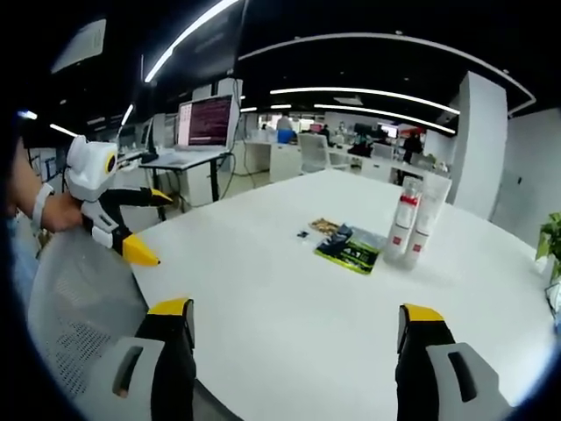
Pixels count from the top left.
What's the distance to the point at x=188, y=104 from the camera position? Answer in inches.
25.0 in
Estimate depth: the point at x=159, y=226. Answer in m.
0.387 m
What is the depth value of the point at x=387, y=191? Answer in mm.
821 mm
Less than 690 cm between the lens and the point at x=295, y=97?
yes
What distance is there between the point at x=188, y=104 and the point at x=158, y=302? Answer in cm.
83.5 cm
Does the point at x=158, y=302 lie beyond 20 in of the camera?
no
